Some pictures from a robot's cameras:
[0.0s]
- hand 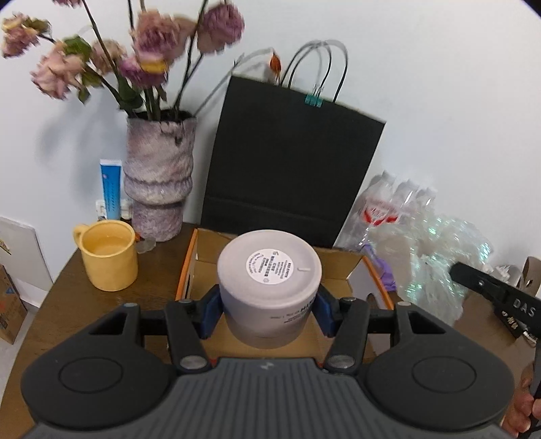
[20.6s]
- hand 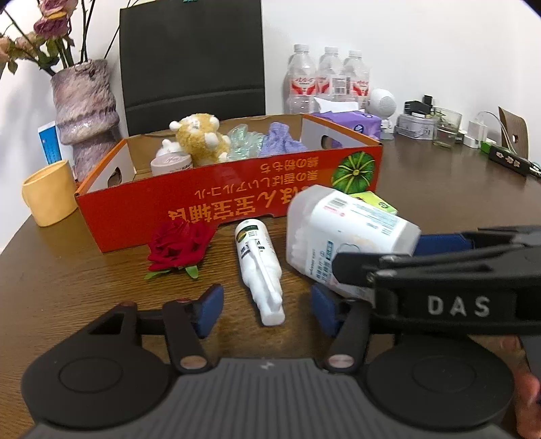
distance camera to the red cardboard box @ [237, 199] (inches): 9.4
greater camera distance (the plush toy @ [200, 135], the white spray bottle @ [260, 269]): plush toy
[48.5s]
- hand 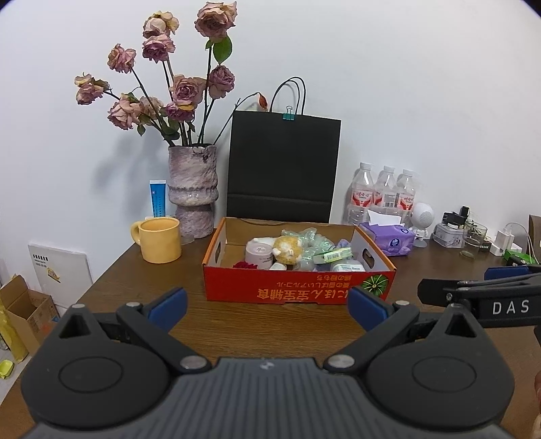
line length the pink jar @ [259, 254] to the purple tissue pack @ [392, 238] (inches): 13.9
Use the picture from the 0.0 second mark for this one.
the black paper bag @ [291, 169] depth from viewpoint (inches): 15.5
